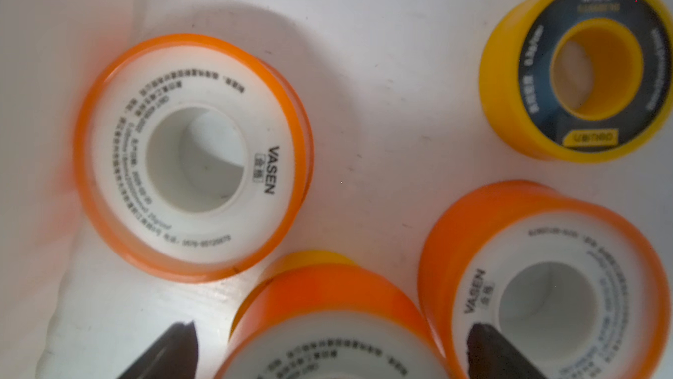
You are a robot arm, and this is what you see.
- to reach the yellow spool at (602, 20) the gripper should move how much each direction in its frame
- Right: 9 centimeters, up: 8 centimeters, forward: 5 centimeters
- What distance is the orange spool at (578, 294) from the camera at?
- About 11 centimeters
- Looking at the gripper, is the orange spool at (578, 294) off to its left or its right?
- Right
